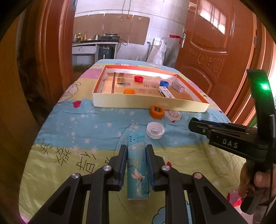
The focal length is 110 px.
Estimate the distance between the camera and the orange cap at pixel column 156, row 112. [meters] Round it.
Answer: Approx. 0.21 metres.
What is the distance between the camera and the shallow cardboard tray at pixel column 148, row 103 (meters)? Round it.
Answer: Approx. 0.22 metres.
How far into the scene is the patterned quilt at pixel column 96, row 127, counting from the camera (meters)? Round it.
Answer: Approx. 0.17 metres.
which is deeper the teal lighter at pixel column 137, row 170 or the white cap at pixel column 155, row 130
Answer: The white cap.
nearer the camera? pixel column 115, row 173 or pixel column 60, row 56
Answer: Pixel column 115, row 173.
